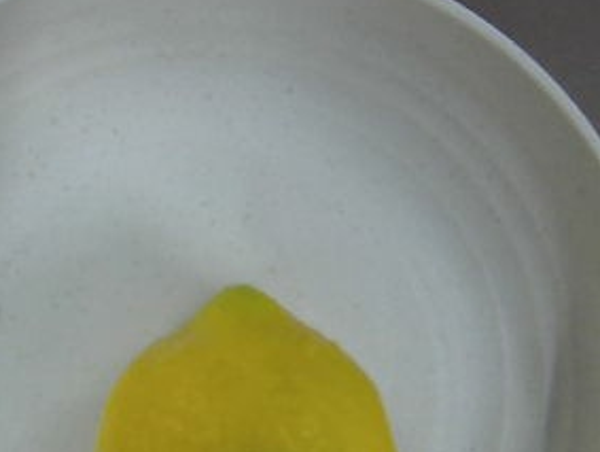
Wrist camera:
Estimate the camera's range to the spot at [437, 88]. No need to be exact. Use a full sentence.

Measured from the camera, the spot at [437, 88] is 22 centimeters away.

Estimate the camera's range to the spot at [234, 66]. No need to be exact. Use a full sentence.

Measured from the camera, the spot at [234, 66] is 21 centimeters away.

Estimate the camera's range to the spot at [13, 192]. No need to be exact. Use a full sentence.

Measured from the camera, the spot at [13, 192] is 21 centimeters away.

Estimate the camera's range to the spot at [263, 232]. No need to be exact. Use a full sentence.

Measured from the camera, the spot at [263, 232] is 22 centimeters away.

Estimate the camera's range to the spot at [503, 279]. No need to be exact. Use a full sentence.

Measured from the camera, the spot at [503, 279] is 23 centimeters away.

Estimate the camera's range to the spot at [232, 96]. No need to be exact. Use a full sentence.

Measured from the camera, the spot at [232, 96] is 22 centimeters away.

